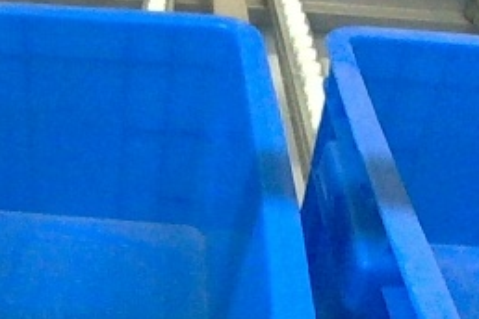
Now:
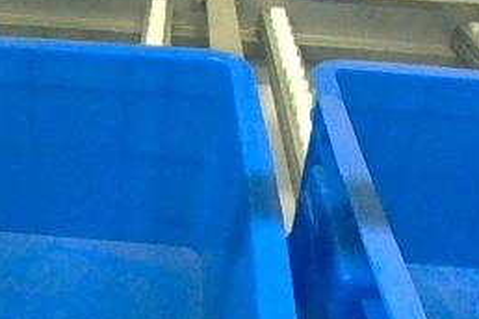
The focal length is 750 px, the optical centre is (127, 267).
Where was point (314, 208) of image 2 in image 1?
[328, 186]
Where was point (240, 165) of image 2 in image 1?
[249, 140]
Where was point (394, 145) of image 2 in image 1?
[411, 118]
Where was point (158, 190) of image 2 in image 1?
[161, 166]
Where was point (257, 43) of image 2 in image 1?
[262, 10]
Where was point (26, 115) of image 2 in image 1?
[21, 87]
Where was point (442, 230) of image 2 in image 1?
[459, 208]
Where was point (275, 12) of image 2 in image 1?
out of view
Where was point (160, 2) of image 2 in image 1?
out of view
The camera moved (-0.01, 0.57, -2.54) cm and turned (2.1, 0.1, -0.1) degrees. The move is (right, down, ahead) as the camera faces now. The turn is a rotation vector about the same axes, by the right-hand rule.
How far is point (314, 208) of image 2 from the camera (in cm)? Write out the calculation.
Same point in image 1: (328, 186)
Lens distortion: small
Without the rotation = (328, 186) rotated by (-2.1, -0.1, 0.1) degrees = (326, 214)
Parallax in x = 326 - 314 = 12 px
Pixels from centre = 326 - 127 = 199 px
Depth = (focal length * move right - pixels from centre * move ahead) / parallax = (750 * (-0.01) - 199 * (-2.54)) / 12 = (-7.5 - (-505.46)) / 12 = 497.96 / 12 = 41.5 cm
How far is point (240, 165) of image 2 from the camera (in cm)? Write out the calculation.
Same point in image 1: (249, 140)
Lens distortion: small
Without the rotation = (249, 140) rotated by (-2.1, -0.1, 0.1) degrees = (247, 168)
Parallax in x = 247 - 240 = 7 px, too small to triangulate
Estimated depth ≈ 40.5 cm
